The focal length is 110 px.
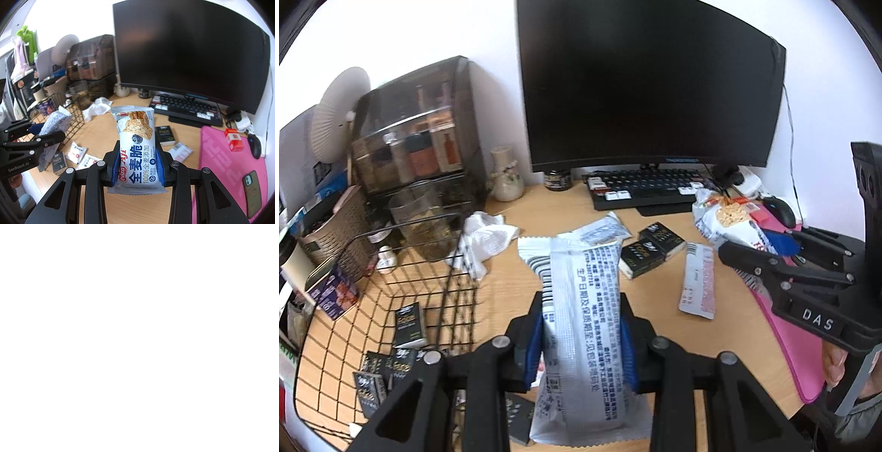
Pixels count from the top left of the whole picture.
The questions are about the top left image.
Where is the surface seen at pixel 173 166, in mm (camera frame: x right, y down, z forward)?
(29, 40, 75)

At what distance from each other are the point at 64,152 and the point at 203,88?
47.8 cm

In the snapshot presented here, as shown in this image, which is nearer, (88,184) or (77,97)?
(88,184)

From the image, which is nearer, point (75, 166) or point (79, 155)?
point (75, 166)

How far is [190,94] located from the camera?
0.985ft

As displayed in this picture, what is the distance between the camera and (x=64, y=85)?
478 millimetres

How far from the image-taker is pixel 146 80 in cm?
33.5

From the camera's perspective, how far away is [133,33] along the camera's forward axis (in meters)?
0.248

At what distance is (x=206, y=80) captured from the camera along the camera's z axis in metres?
0.251

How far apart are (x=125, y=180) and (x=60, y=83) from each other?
0.596 m

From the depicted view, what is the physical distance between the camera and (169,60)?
265 millimetres

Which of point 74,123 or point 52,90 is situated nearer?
point 74,123

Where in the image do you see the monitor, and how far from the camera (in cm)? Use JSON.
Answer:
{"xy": [189, 52], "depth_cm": 22.6}

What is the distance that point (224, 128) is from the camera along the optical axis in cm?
30.6

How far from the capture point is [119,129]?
0.393 ft

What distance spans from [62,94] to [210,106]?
0.745 m

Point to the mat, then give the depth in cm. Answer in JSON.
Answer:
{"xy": [223, 155], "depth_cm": 22.0}

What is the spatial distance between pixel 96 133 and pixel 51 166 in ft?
0.650

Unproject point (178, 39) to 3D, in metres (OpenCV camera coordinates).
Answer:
(0.113, -0.208, 0.215)
